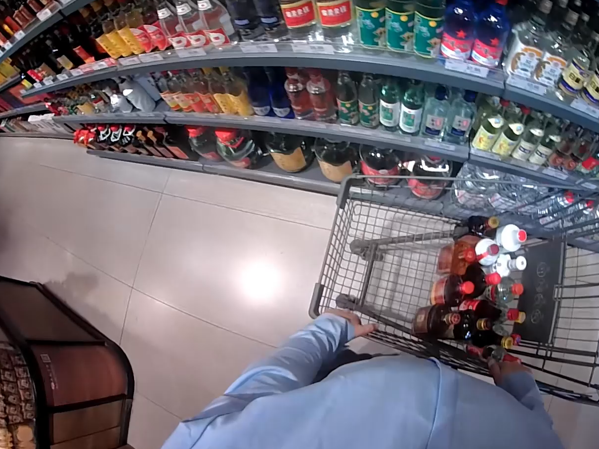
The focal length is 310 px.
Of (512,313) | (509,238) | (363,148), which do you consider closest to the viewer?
(512,313)

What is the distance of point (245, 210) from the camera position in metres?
1.502

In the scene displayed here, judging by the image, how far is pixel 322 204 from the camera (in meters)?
1.441

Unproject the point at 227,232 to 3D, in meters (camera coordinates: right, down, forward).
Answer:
(-0.361, 0.039, 1.494)

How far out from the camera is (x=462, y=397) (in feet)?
0.740

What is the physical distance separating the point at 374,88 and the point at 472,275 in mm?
585

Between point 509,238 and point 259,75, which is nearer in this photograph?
point 509,238

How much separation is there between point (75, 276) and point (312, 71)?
6.130 ft

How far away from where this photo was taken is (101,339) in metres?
1.387

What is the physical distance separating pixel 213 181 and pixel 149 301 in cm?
75.5

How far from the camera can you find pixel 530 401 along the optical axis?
1.122 feet

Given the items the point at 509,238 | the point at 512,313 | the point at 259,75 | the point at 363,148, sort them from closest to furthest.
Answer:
the point at 512,313, the point at 509,238, the point at 259,75, the point at 363,148

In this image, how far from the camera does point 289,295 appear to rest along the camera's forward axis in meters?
1.404

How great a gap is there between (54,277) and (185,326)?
120.5 cm

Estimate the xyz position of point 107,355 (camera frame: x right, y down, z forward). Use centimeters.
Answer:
(-103.4, 70.9, 128.4)

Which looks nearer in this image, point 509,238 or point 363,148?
point 509,238

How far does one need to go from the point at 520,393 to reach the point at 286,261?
115.4cm

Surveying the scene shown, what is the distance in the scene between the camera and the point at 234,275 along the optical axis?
1458 mm

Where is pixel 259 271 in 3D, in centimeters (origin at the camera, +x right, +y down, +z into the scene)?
(-19.3, 22.5, 143.6)

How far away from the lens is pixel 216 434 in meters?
0.177

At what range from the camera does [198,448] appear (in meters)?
0.164

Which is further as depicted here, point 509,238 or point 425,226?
point 425,226

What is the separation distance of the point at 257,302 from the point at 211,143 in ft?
2.550
